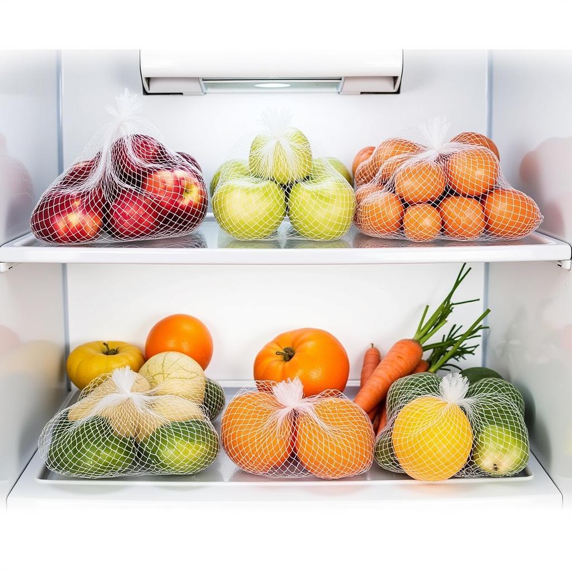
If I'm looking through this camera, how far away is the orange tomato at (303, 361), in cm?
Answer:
115.5 cm
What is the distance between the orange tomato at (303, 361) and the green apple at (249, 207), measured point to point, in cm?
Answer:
19.6 cm
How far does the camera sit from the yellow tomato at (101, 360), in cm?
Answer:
121.0 cm
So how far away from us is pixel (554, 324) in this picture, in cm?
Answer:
110.1 cm
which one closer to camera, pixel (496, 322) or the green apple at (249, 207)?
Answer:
the green apple at (249, 207)
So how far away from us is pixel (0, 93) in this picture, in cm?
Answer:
104.8 cm
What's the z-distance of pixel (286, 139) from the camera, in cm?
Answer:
107.6 cm
